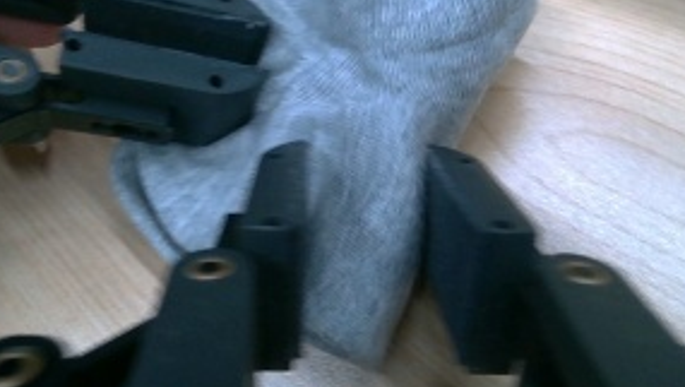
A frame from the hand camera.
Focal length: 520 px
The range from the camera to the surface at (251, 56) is 11 cm.
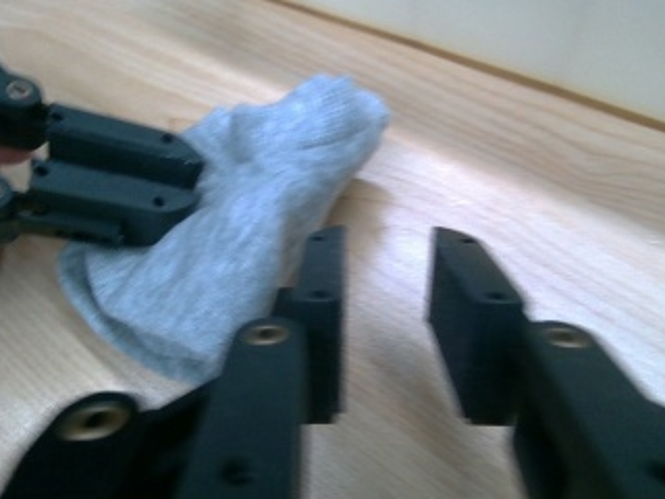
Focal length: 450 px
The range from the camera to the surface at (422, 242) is 14 cm.
